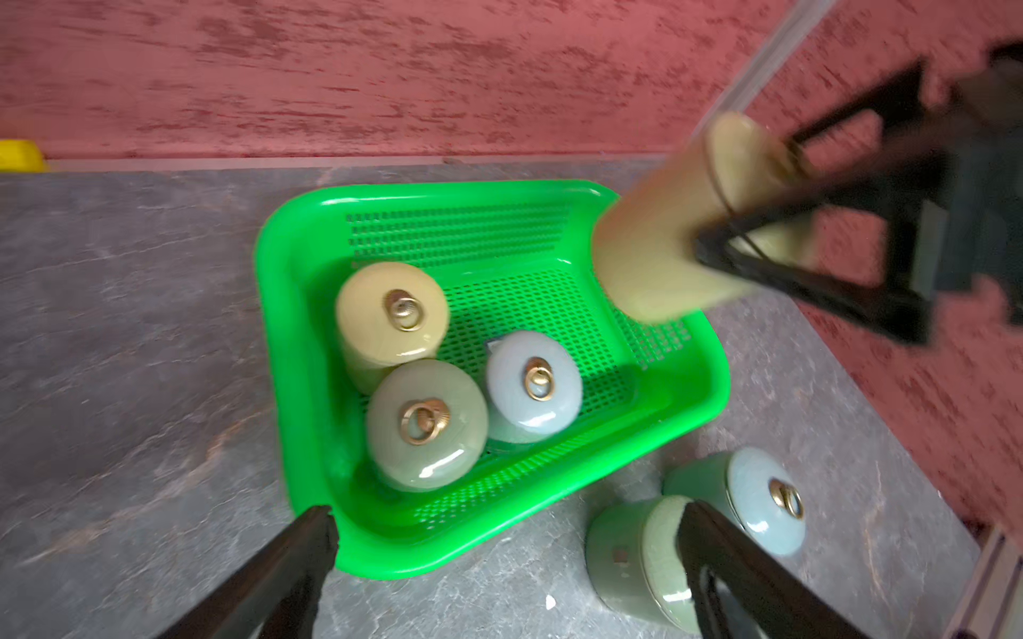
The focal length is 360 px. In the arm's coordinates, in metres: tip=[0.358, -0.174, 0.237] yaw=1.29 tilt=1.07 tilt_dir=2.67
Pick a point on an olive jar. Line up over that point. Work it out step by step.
Olive jar: at (426, 426)
Where the gripper would land: (432, 543)
Gap right in the picture ≈ -0.010 m
Gap up in the picture ≈ 0.061 m
Picture right, in the arm's axes = (cos(yaw), sin(yaw)) = (cos(1.29), sin(1.29)) = (0.277, 0.961)
Picture up, in the arm's axes = (-sin(yaw), cos(yaw)) = (-0.961, 0.277)
Move = gap right × picture right + gap up × picture up = -0.010 × (0.277, 0.961) + 0.061 × (-0.961, 0.277) = (-0.061, 0.007) m
Goal = tip + move = (0.358, -0.174) + (-0.061, 0.007) = (0.297, -0.167) m
Length of the move = √((-0.061)² + 0.007²) = 0.061 m
Lined up before the move (within 0.02 m)? 0.061 ≥ 0.02, so no
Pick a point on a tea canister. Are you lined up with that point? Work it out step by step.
Tea canister: at (659, 242)
Where the gripper would land: (432, 543)
Gap right in the picture ≈ 0.085 m
Gap up in the picture ≈ 0.122 m
Picture right, in the arm's axes = (cos(yaw), sin(yaw)) = (cos(1.29), sin(1.29)) = (0.277, 0.961)
Picture up, in the arm's axes = (-sin(yaw), cos(yaw)) = (-0.961, 0.277)
Move = gap right × picture right + gap up × picture up = 0.085 × (0.277, 0.961) + 0.122 × (-0.961, 0.277) = (-0.094, 0.115) m
Goal = tip + move = (0.358, -0.174) + (-0.094, 0.115) = (0.264, -0.059) m
Length of the move = √((-0.094)² + 0.115²) = 0.149 m
Lined up (within 0.02 m)? 0.149 ≥ 0.02, so no
